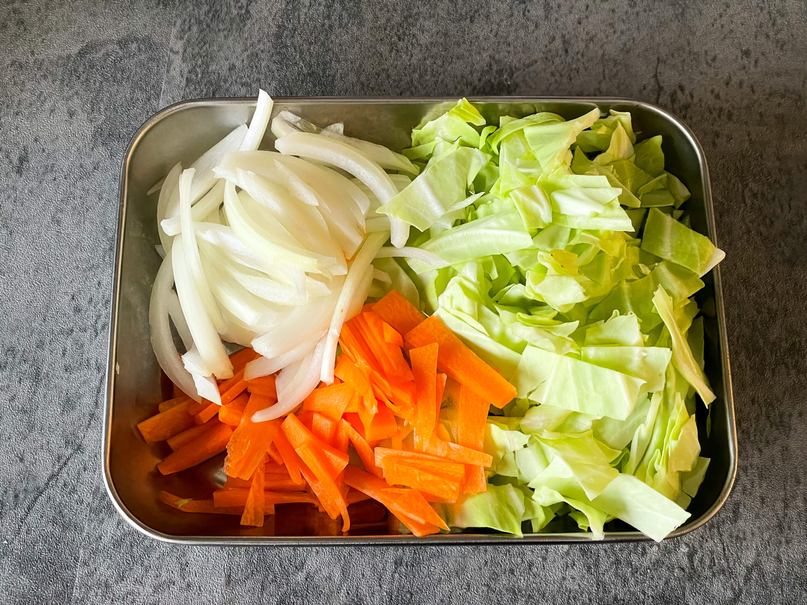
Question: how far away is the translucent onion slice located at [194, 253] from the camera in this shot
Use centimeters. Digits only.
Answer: 29.0

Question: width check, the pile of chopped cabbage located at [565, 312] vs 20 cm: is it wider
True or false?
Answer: False

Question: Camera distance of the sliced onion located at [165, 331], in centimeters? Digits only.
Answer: 30.1

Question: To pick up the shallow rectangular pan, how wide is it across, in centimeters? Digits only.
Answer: 17.4

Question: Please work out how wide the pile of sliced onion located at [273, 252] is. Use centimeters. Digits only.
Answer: 9.2

